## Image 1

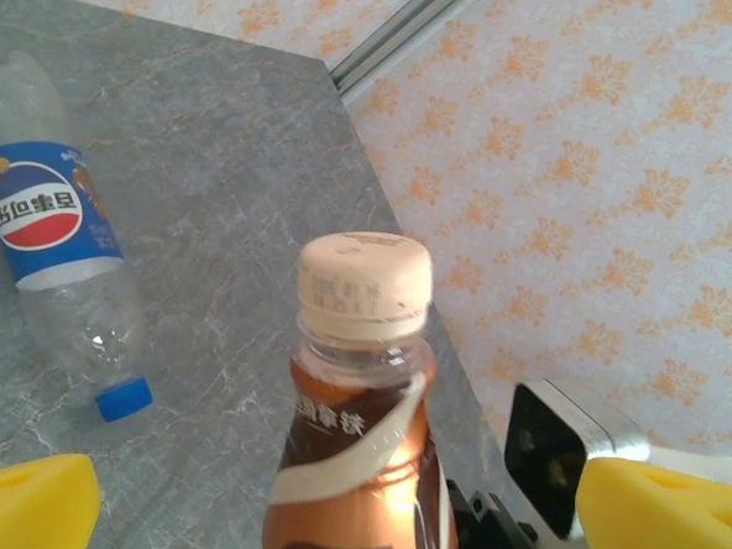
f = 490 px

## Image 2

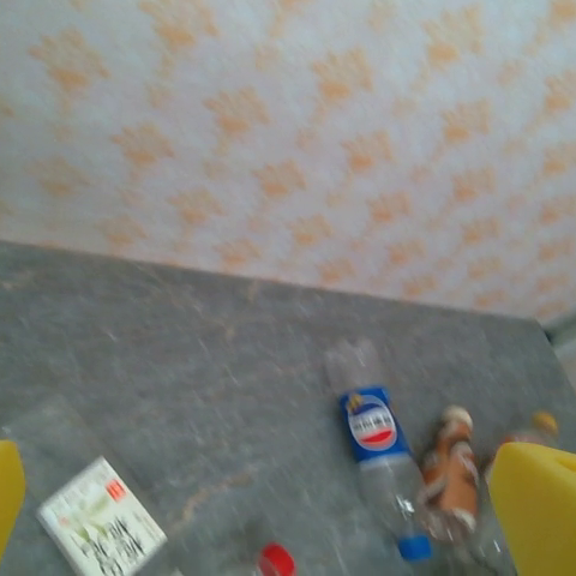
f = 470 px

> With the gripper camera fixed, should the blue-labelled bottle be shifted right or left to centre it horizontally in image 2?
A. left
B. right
A
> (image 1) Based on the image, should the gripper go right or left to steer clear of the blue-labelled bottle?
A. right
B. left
A
